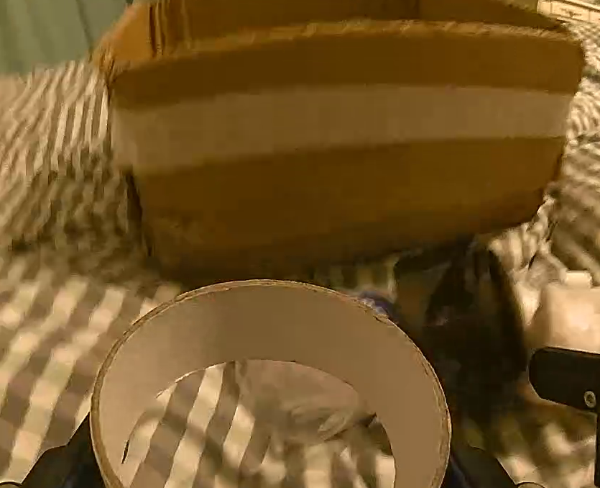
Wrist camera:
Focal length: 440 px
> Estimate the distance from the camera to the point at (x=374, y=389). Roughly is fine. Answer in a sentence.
The range from the camera to the point at (x=374, y=389) is 5 inches.
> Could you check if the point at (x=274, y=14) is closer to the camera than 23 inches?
Yes.
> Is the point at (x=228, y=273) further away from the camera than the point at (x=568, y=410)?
Yes.
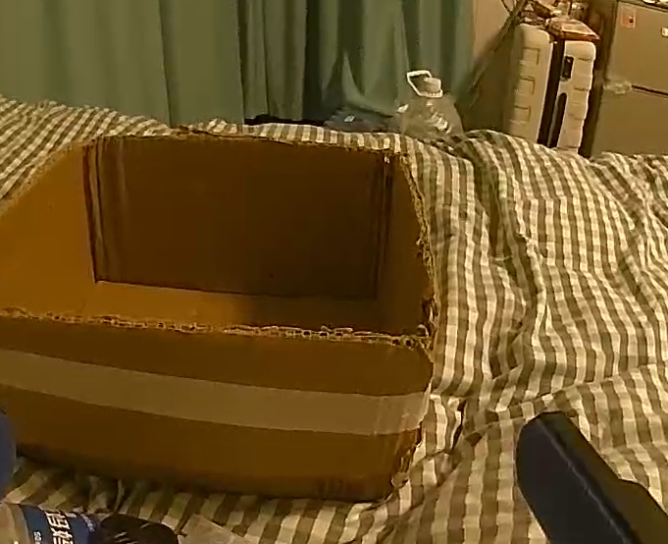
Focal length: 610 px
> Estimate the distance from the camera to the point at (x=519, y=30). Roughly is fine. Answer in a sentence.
The range from the camera to the point at (x=519, y=30) is 75 inches.
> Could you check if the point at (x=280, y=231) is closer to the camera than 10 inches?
No.
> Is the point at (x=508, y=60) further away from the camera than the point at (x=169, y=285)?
Yes.
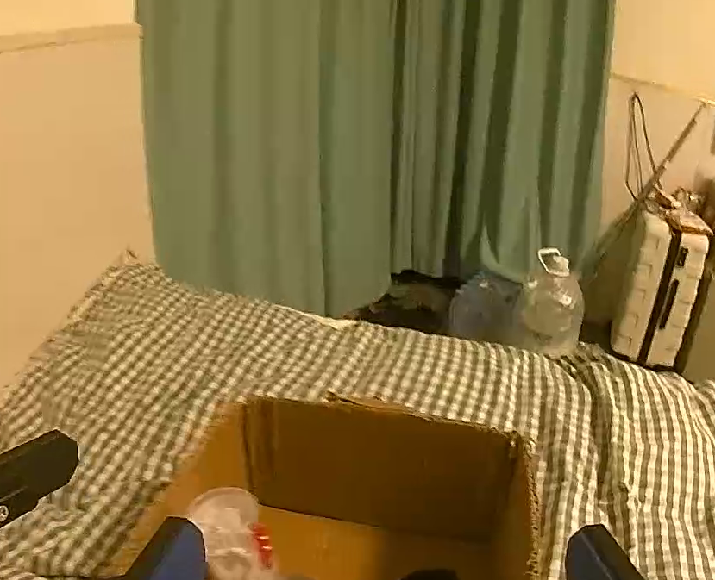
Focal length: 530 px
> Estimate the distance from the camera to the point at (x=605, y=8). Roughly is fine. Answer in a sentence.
The range from the camera to the point at (x=605, y=8) is 73 inches.
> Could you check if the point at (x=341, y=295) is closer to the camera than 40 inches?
No.
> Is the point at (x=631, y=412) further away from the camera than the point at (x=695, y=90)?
No.
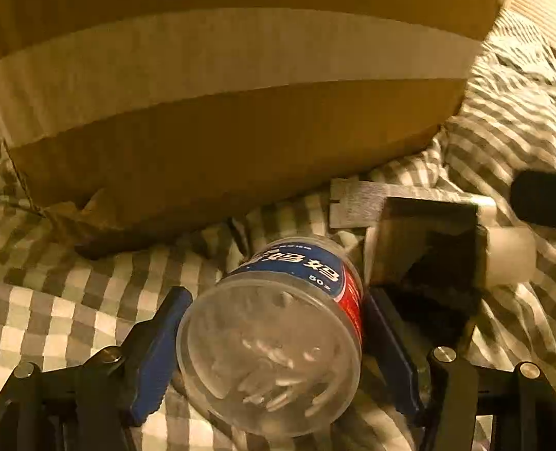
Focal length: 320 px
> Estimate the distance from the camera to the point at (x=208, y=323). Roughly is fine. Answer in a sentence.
The range from the camera to the point at (x=208, y=323) is 4 inches.
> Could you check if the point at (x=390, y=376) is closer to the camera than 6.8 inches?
Yes.
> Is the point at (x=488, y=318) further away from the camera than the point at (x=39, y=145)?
Yes.
